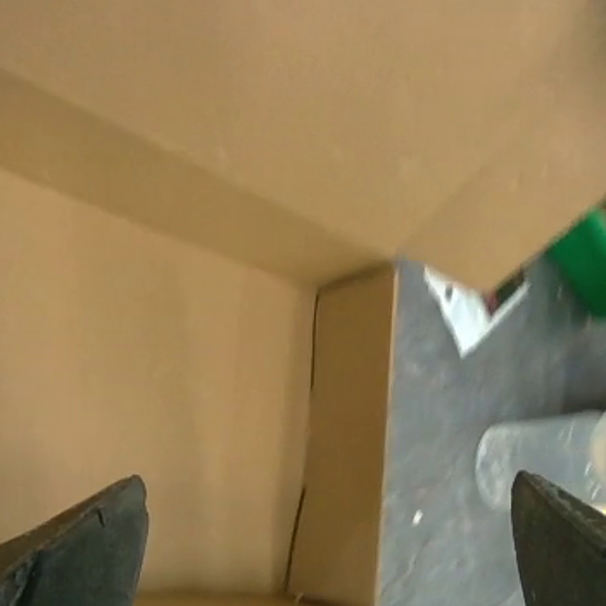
To blur out the part of the cardboard at (90, 230) for privacy, which half of the image can stay sharp, right or left? Answer: right
Placing a thin print of this photo face up on a lightbox and looking down, which side would the cardboard at (90, 230) appear on: right or left? Answer: left
